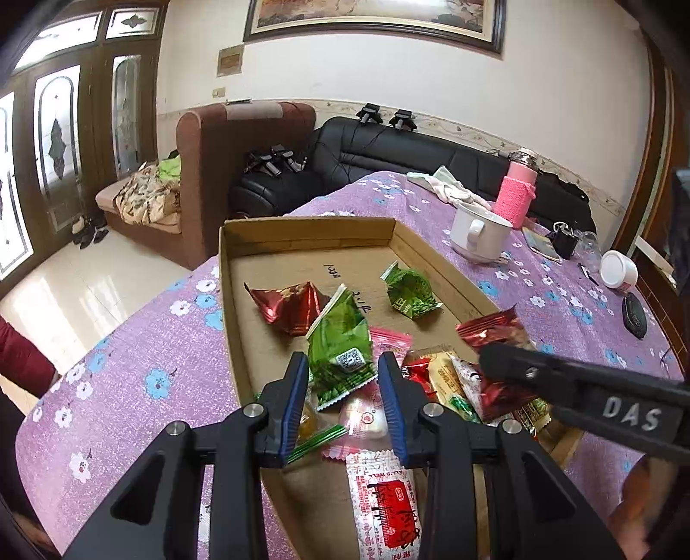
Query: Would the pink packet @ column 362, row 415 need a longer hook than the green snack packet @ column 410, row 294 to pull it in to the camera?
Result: no
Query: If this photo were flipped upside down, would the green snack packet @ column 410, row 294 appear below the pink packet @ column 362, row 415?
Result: yes
